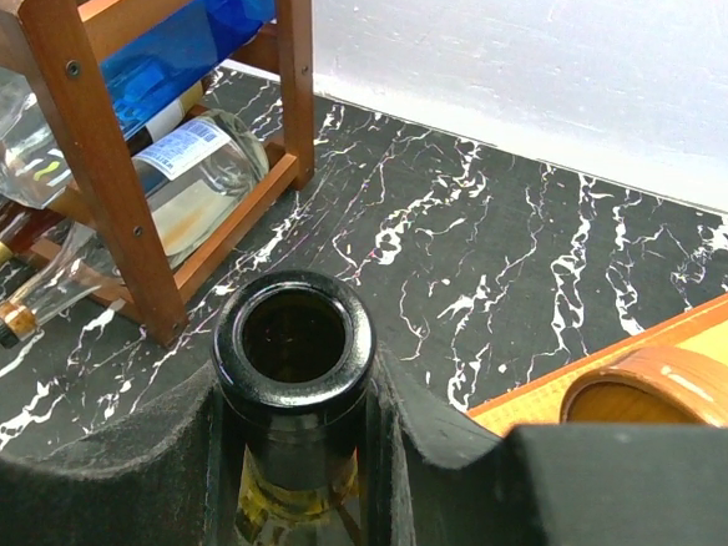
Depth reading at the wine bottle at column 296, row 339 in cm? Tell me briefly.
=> Looks like 11 cm.
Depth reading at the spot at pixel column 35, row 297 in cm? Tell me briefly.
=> Looks like 37 cm.
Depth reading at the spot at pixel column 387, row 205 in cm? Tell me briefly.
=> Looks like 53 cm.
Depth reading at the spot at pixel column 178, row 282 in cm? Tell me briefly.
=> Looks like 41 cm.
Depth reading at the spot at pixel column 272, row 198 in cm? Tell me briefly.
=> Looks like 49 cm.
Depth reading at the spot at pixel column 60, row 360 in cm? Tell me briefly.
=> Looks like 40 cm.
